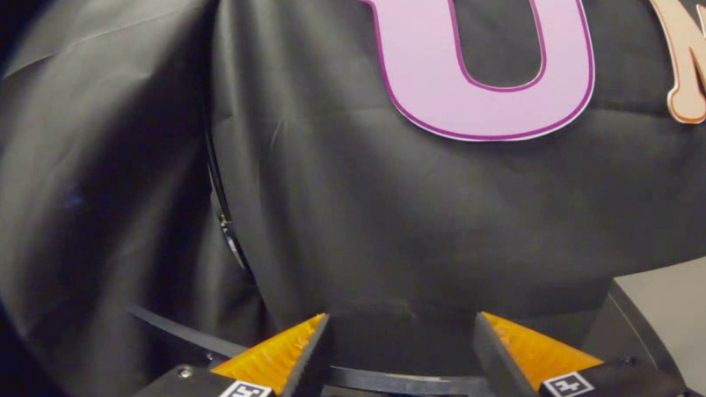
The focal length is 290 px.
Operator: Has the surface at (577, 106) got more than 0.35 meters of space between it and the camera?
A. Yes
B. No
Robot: B.
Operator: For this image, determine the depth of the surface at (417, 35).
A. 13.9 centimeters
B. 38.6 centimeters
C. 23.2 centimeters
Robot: C.
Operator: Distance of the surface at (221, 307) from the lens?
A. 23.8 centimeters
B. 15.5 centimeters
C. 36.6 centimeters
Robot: C.
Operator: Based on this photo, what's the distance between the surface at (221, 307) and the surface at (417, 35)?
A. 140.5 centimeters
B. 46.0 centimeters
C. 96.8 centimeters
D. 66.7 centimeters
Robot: B.
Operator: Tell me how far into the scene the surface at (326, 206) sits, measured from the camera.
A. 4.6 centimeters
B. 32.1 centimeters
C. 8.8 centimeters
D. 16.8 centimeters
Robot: B.
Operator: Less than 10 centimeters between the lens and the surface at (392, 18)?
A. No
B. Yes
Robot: A.
